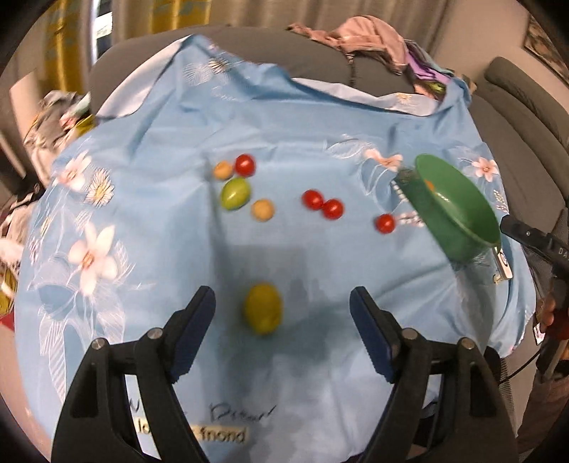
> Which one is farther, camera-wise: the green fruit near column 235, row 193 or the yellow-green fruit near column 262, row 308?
green fruit
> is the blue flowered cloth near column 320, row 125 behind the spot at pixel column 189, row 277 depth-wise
yep
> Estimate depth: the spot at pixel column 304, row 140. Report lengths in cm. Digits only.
33.5
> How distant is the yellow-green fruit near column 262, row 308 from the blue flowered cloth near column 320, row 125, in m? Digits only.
0.413
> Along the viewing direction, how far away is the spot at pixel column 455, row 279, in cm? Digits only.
21.8
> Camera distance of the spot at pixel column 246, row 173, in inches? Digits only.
11.6
